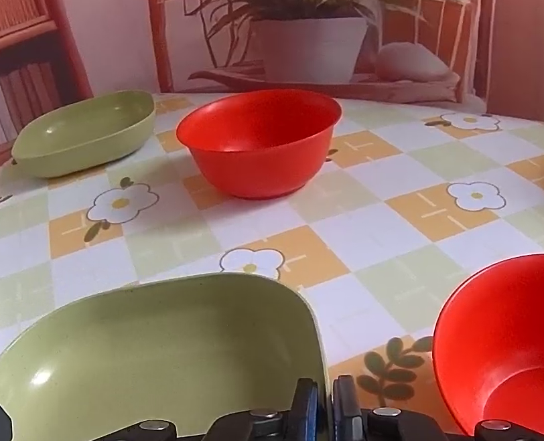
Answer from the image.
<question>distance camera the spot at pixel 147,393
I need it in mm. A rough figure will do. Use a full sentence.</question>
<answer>In this image, the depth of the spot at pixel 147,393 is roughly 186 mm.</answer>
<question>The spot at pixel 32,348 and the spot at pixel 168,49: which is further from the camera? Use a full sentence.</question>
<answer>Of the spot at pixel 32,348 and the spot at pixel 168,49, the one with the larger depth is the spot at pixel 168,49.</answer>
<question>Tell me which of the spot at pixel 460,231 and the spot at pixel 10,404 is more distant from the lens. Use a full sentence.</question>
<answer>As for the spot at pixel 460,231 and the spot at pixel 10,404, the farther away is the spot at pixel 460,231.</answer>
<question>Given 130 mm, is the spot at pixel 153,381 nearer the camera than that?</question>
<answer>no</answer>
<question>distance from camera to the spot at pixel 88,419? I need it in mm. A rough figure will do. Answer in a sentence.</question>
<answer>The distance between the camera and the spot at pixel 88,419 comes out to 179 mm.</answer>
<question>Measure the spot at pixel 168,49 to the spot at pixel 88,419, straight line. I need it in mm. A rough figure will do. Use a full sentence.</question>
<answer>The vector from the spot at pixel 168,49 to the spot at pixel 88,419 has a length of 546 mm.</answer>
